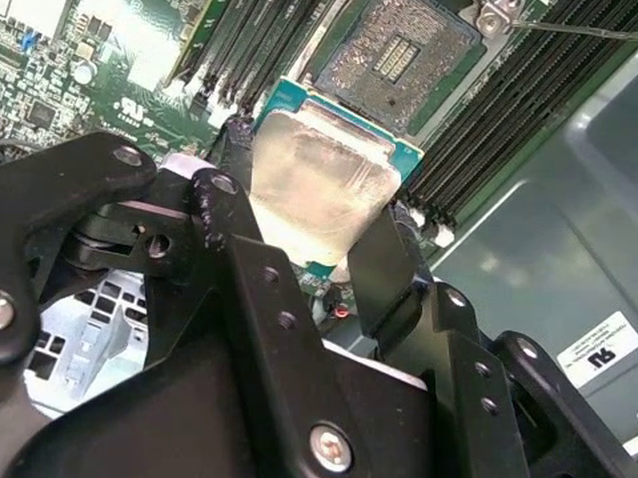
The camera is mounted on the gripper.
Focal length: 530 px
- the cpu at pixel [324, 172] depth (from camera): 6 inches
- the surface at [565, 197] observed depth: 10 inches
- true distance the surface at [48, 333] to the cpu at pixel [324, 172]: 8 inches
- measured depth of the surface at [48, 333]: 11 inches
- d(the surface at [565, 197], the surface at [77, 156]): 9 inches
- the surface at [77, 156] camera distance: 4 inches
